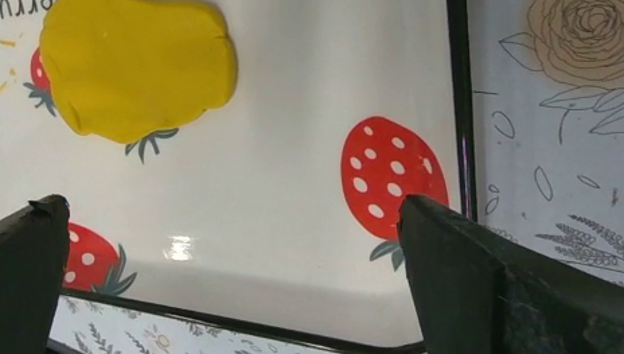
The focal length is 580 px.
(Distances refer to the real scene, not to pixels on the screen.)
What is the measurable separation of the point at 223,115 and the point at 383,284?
0.325 ft

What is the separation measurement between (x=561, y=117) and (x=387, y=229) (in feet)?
0.25

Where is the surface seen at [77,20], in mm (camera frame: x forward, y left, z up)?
(258, 111, 73)

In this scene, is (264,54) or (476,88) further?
(264,54)

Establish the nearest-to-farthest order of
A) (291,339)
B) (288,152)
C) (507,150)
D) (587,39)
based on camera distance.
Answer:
(587,39) < (507,150) < (288,152) < (291,339)

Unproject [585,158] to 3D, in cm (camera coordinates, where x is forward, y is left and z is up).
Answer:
(20.5, -9.0, 0.7)

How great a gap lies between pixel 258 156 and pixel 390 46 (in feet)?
0.25

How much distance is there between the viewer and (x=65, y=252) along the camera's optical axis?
0.14 metres

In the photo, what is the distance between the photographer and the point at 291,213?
0.26m

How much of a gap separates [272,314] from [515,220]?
4.84 inches

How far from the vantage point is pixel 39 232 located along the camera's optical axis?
0.396ft

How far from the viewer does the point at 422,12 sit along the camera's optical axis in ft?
0.67

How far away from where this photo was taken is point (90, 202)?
306mm

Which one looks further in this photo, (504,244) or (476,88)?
(476,88)

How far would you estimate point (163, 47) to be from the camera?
0.799 feet

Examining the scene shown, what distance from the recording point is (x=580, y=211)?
21.3 cm

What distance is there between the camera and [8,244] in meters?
0.10
